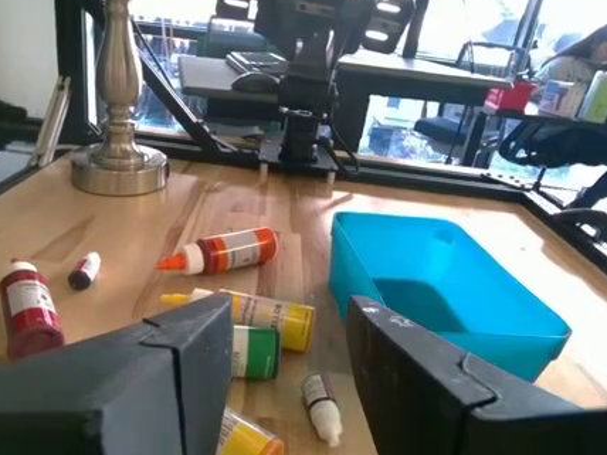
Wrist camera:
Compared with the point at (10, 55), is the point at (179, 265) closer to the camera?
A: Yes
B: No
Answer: A
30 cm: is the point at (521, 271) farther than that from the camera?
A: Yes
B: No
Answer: A
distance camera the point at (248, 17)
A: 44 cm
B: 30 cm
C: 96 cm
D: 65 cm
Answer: A
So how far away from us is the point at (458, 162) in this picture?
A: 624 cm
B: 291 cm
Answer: B
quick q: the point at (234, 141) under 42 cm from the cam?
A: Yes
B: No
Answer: B
